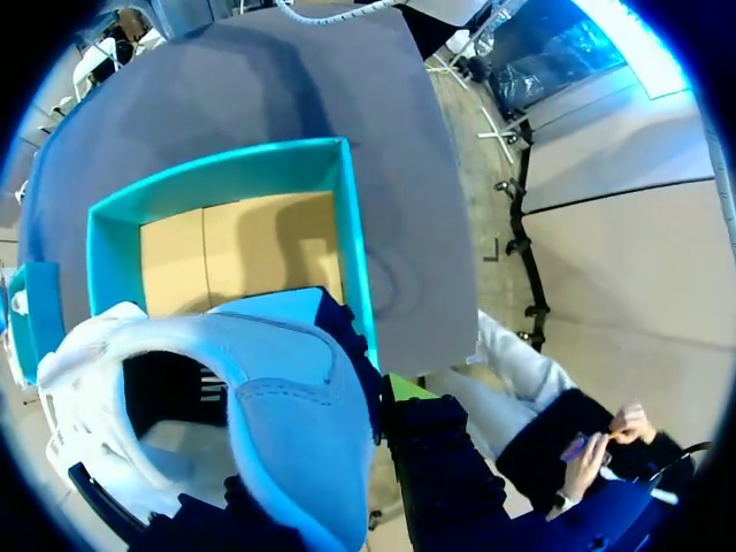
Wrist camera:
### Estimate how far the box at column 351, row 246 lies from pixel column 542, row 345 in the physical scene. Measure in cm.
Around 173.5 centimetres, point to point.

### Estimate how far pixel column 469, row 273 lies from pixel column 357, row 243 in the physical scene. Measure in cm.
Around 27.2 centimetres, point to point.

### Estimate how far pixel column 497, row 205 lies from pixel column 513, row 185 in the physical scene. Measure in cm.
Around 18.4 centimetres, point to point.

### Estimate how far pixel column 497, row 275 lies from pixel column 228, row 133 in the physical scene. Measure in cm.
Around 148.4 centimetres, point to point.

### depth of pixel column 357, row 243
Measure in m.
The depth is 0.228 metres.

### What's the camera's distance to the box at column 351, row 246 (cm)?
Its depth is about 25.0 centimetres.

